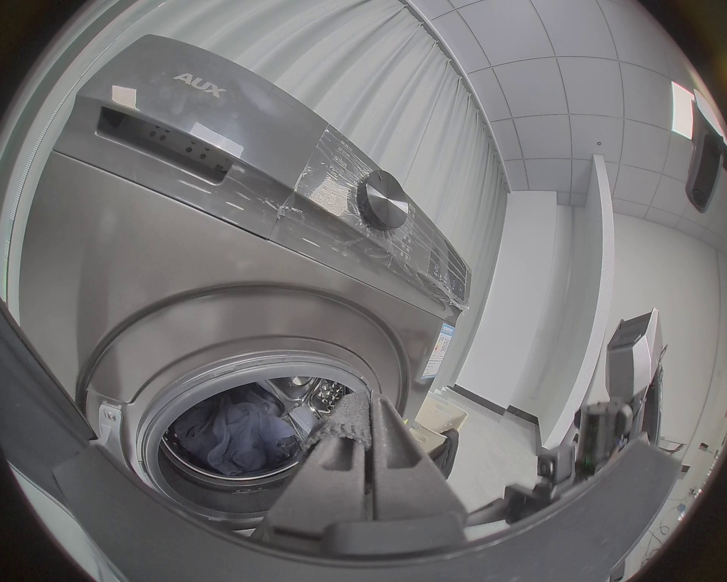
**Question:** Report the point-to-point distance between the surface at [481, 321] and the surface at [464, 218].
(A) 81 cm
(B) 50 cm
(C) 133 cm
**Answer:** C

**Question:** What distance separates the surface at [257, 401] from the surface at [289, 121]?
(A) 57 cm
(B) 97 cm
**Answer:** A

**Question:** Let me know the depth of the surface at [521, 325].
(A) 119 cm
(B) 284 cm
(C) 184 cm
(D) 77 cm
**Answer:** C

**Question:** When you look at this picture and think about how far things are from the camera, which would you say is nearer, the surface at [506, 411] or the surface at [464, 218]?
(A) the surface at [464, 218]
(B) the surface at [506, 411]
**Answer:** A

